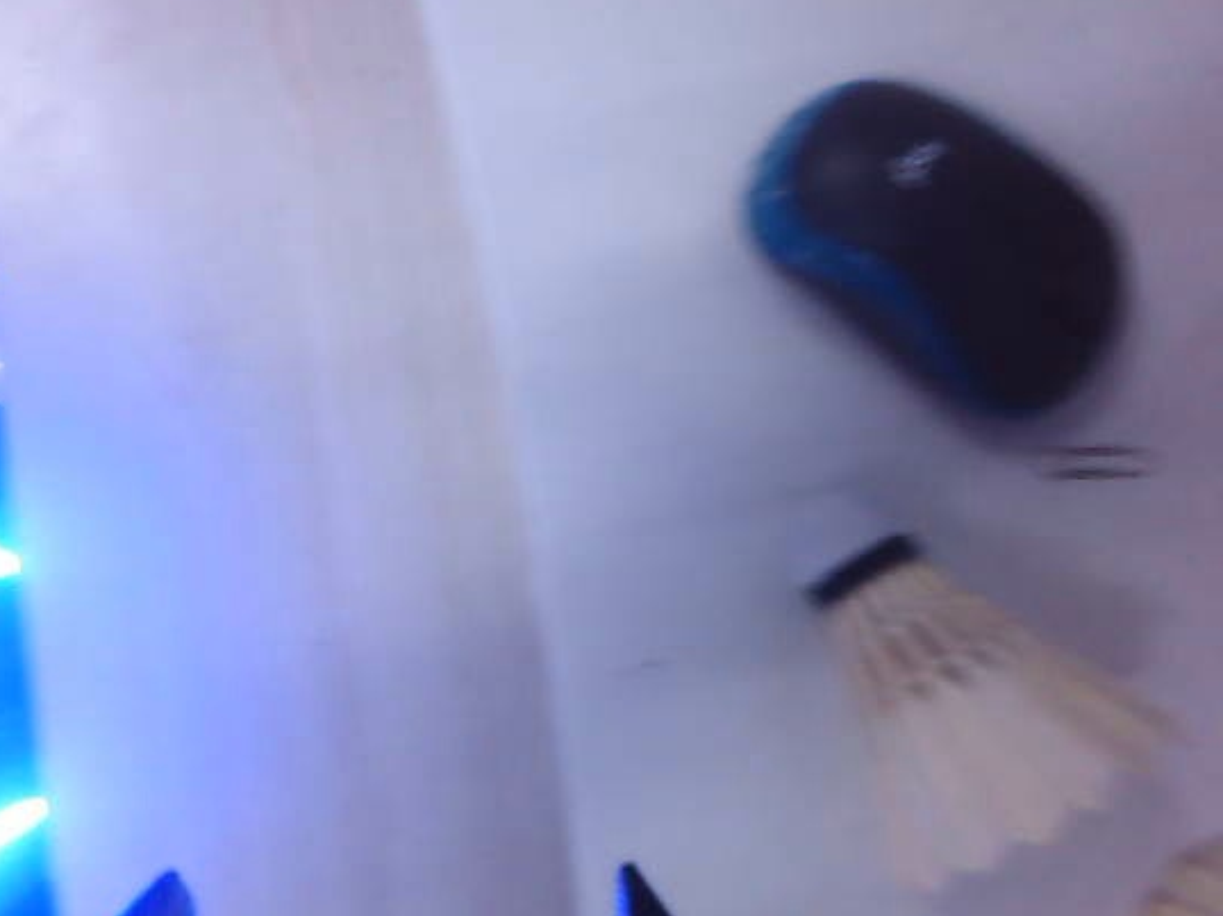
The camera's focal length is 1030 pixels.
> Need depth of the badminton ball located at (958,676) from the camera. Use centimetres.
22.8 cm.
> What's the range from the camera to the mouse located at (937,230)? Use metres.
About 0.238 m from the camera.
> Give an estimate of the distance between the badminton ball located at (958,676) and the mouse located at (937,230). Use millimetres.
About 101 mm, straight-line.
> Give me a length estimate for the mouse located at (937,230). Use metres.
close to 0.096 m
